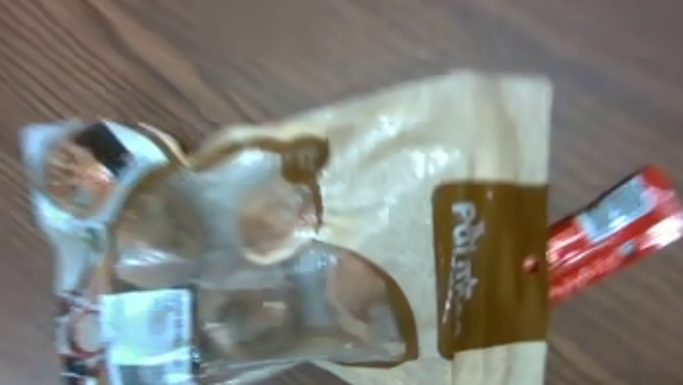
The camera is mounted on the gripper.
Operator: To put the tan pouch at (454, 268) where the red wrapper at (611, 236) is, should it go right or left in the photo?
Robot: Right
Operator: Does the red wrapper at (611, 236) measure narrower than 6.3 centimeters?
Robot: Yes
